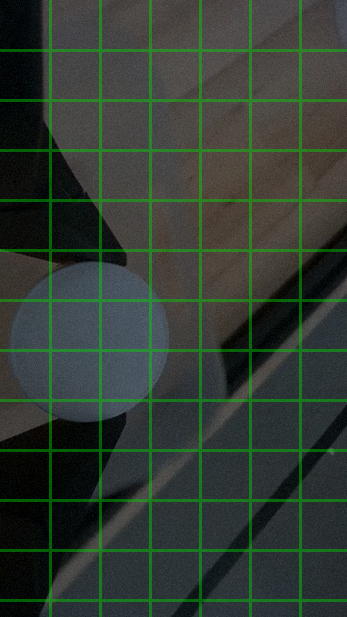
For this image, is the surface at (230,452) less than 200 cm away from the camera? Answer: Yes.
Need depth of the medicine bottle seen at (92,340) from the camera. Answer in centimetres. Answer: In this image, the depth of the medicine bottle seen at (92,340) is roughly 9 cm.
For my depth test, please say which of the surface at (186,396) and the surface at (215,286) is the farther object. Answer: Of the surface at (186,396) and the surface at (215,286), the camera is farther from the surface at (215,286).
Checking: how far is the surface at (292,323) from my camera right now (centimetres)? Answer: The distance between the lens and the surface at (292,323) is 21 cm.
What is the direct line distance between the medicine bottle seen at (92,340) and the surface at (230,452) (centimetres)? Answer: A straight line from the medicine bottle seen at (92,340) to the surface at (230,452) would be 104 cm long.
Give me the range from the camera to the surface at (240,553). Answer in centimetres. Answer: Relative to the camera, the surface at (240,553) sits at a depth of 113 cm.
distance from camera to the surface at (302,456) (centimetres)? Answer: The surface at (302,456) is at a depth of 118 cm.
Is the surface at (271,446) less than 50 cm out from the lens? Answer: No.
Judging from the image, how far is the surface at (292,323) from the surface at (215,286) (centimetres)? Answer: Between the surface at (292,323) and the surface at (215,286), the distance is 5 cm.
